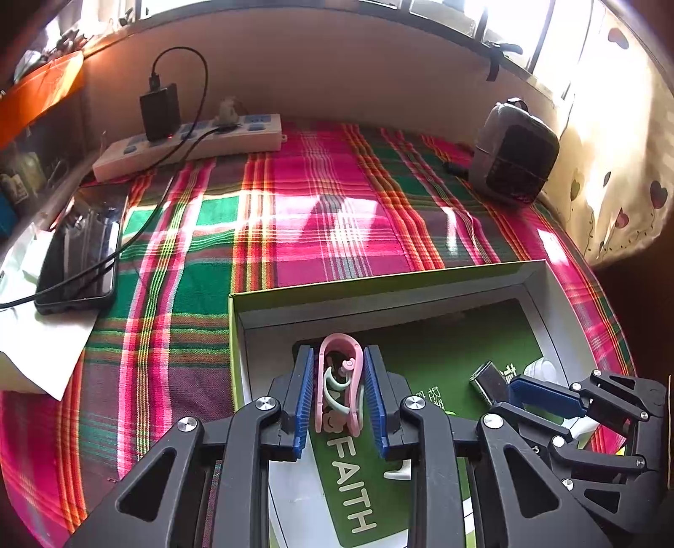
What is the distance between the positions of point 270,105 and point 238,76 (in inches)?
2.87

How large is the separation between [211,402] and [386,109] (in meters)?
0.45

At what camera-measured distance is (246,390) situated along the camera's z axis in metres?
0.11

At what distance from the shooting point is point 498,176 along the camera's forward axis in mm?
256

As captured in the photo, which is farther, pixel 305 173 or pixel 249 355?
pixel 305 173

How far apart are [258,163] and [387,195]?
13.9 centimetres

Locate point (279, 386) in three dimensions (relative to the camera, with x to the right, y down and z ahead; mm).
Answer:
(-21, 37, 90)

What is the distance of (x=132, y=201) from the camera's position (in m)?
0.19

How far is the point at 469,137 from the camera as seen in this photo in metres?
0.39

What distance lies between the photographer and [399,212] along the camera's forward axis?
0.752 ft

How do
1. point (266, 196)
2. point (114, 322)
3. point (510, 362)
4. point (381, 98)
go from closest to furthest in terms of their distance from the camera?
point (114, 322) → point (510, 362) → point (266, 196) → point (381, 98)

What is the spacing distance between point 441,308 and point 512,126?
0.24 m

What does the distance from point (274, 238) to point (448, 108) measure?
405 mm

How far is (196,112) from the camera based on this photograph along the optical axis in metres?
0.29

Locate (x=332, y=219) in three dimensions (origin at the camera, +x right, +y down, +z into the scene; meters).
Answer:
(-0.003, -0.054, 0.205)

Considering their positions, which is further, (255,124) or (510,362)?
(255,124)

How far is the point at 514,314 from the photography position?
0.18 metres

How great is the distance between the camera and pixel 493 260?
21.5 cm

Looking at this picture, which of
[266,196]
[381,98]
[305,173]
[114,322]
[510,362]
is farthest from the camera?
[381,98]

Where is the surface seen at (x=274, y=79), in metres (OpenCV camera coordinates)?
(-0.093, -0.308, 0.286)

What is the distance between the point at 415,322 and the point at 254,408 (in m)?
0.12

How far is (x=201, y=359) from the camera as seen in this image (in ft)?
0.41

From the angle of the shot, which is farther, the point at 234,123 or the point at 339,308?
the point at 234,123
